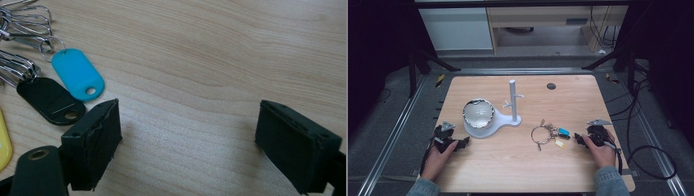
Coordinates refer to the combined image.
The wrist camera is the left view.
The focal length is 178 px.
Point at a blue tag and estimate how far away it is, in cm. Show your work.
Position in the image: (77, 74)
Opposite edges: (64, 84), (91, 63)
Apparent size = sqrt((91 - 64)**2 + (84 - 63)**2) = 34 px
Real size ~ 2.2 cm
Distance = focal length * real size / apparent size = 178 * 2.2 / 34 = 11.5 cm
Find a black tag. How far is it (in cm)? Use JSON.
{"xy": [49, 99], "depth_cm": 11.0}
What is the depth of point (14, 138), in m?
0.10
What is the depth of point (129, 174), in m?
0.10
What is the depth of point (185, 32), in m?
0.14
